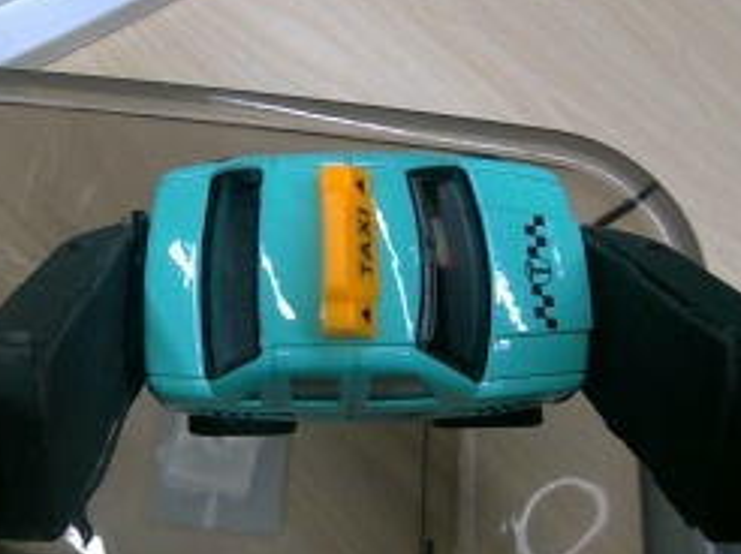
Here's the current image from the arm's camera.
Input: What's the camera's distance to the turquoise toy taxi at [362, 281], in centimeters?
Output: approx. 8.0 centimeters
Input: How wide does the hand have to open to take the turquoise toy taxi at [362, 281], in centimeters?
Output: approx. 3.4 centimeters
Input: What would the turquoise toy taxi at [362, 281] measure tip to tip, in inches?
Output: approx. 2.3 inches
